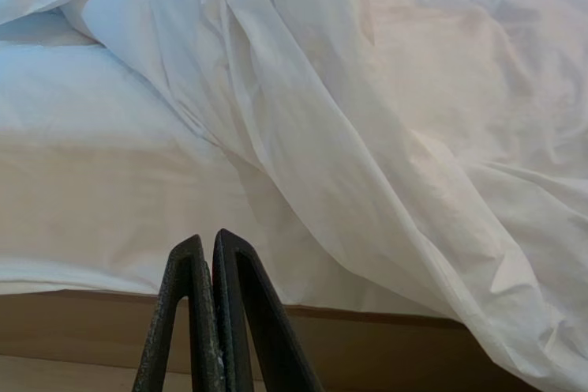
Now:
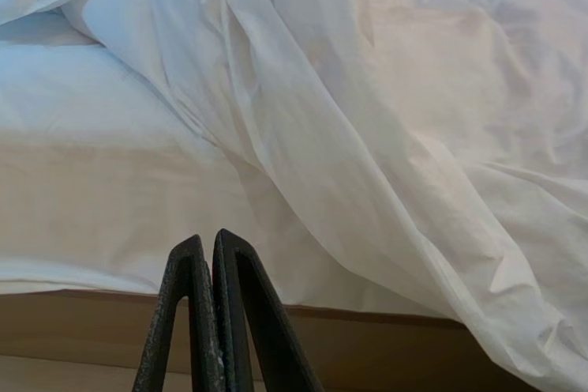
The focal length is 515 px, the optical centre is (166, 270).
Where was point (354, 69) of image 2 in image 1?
[354, 68]
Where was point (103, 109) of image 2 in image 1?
[103, 109]
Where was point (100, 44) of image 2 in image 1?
[100, 44]
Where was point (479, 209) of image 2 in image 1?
[480, 209]
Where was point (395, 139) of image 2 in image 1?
[396, 139]
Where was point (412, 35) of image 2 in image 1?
[412, 35]
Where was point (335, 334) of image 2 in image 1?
[336, 334]
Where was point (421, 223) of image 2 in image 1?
[421, 223]
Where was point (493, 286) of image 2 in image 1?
[494, 286]
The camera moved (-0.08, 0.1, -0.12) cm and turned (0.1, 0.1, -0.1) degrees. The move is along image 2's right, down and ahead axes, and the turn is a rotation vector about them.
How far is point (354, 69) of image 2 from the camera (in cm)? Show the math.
Match in image 1: (354, 68)
Lens distortion: small
With the camera's turn undone = (354, 68) rotated by (-0.1, -0.1, 0.1) degrees = (353, 69)
Disparity in x = 353 - 354 = -1 px, too small to triangulate
Depth ≈ 42.2 cm
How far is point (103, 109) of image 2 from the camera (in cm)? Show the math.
Match in image 1: (103, 109)
Lens distortion: small
With the camera's turn undone = (103, 109) rotated by (-0.1, -0.1, 0.1) degrees = (102, 110)
Disparity in x = 102 - 103 = -1 px, too small to triangulate
Depth ≈ 62.4 cm
